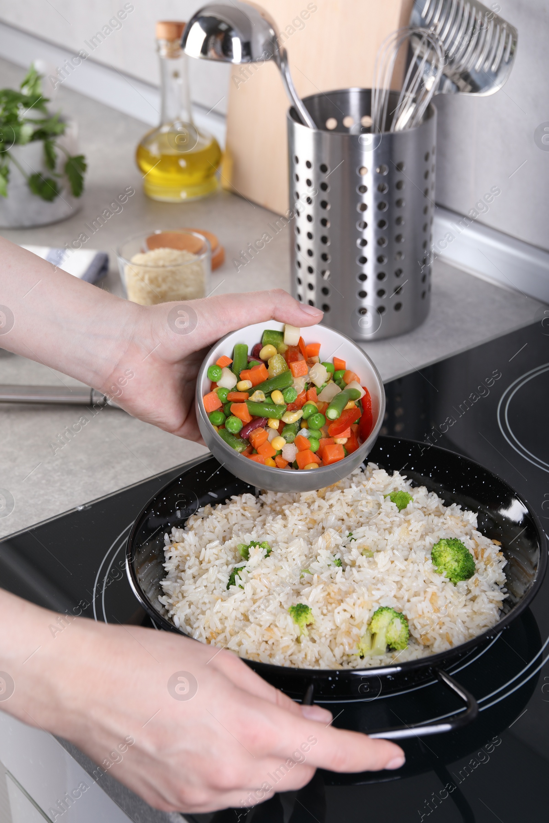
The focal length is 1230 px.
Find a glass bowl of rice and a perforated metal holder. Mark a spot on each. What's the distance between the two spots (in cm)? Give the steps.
Glass bowl of rice: at (164, 266), depth ≈ 99.0 cm
Perforated metal holder: at (361, 215), depth ≈ 93.6 cm
Difference across the image ≈ 15.8 cm
Depth difference = 99.0 - 93.6 = 5.4 cm
Total distance = √(difference across the image² + depth difference²) = √(15.8² + 5.4²) = 16.7 cm
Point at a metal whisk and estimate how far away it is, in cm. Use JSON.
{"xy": [412, 81], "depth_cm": 99.7}
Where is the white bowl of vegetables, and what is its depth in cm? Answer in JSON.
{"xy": [288, 406], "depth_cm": 82.1}
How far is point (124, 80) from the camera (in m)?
1.431
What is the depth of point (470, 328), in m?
1.019
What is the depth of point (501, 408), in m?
0.919
